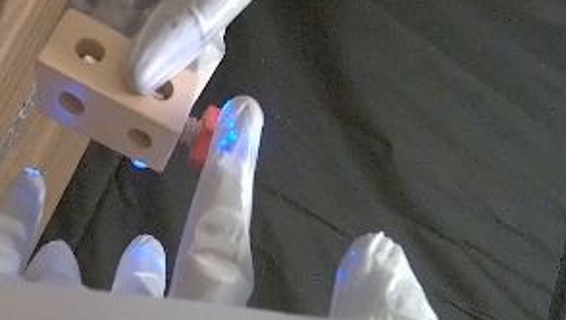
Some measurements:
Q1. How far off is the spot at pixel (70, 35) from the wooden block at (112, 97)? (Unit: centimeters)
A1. 2.8 cm

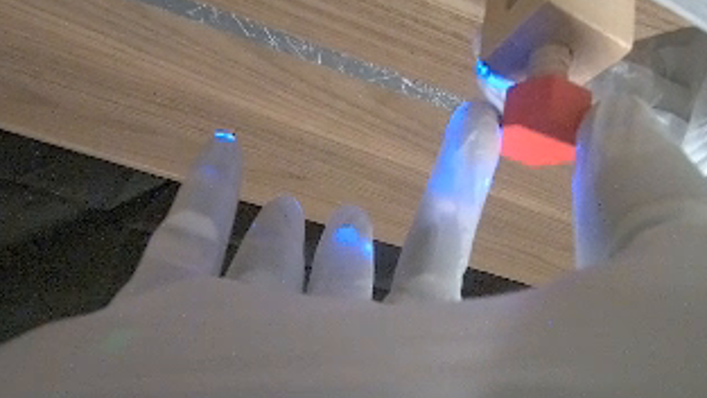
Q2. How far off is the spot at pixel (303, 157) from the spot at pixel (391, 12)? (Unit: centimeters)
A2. 18.8 cm

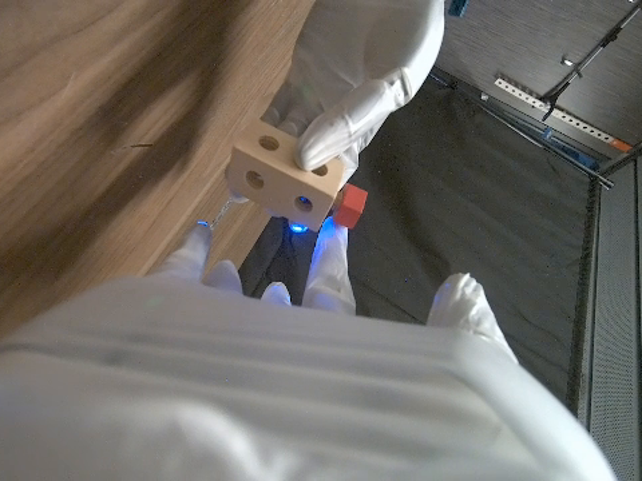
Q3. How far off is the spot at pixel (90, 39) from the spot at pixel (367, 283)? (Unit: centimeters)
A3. 64.0 cm

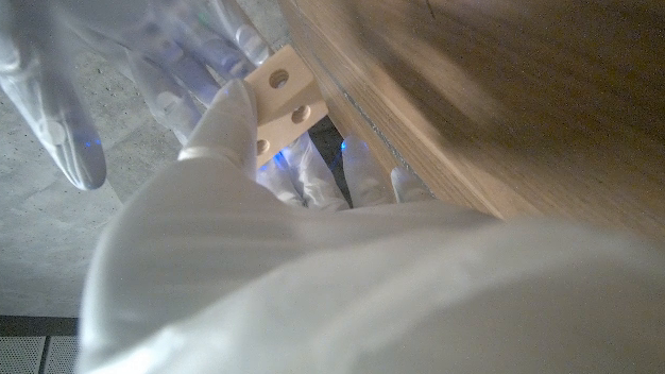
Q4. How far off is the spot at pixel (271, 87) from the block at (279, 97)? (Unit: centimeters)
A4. 0.6 cm

